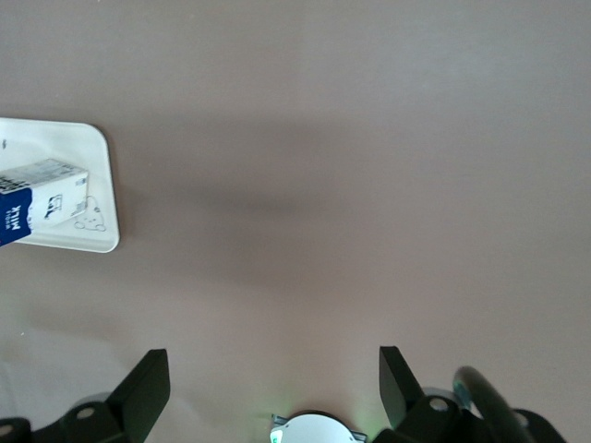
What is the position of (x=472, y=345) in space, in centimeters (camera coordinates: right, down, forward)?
(28.4, 20.0, 57.7)

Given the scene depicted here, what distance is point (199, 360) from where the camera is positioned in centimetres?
68.8

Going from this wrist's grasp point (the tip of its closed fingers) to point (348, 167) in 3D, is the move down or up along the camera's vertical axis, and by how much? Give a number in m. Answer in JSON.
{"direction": "up", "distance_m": 0.139}

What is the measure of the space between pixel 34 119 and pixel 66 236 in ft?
0.661

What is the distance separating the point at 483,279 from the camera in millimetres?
534

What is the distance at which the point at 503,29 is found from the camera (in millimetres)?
422

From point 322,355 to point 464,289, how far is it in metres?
0.267

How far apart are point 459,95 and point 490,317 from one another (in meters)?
0.341

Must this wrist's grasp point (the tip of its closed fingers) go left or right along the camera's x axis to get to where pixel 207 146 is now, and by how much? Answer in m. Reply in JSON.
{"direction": "left", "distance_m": 0.125}

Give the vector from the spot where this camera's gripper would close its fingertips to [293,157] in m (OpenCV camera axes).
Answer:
(0.004, -0.155, 0.355)

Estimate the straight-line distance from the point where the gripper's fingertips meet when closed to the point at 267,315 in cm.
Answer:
47.3

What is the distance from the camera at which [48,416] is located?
83.3 cm

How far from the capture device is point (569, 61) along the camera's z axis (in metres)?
0.422

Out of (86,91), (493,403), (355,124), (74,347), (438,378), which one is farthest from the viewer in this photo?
(74,347)

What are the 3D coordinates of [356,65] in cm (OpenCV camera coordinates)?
(7.7, -20.4, 46.3)

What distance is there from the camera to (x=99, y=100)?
0.538 metres

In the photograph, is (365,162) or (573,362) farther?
(573,362)

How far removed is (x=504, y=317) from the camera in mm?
550

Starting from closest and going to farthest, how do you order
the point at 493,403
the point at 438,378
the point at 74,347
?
1. the point at 493,403
2. the point at 438,378
3. the point at 74,347

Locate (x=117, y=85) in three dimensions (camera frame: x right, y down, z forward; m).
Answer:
(-0.267, -0.204, 0.526)

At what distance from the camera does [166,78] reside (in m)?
0.510

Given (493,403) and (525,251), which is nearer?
(493,403)

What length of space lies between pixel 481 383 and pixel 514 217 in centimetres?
45.2

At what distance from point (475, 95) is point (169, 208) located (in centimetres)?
47.5

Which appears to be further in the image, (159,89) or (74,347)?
(74,347)

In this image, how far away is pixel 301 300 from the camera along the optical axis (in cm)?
60.2

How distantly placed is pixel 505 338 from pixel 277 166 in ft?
1.472
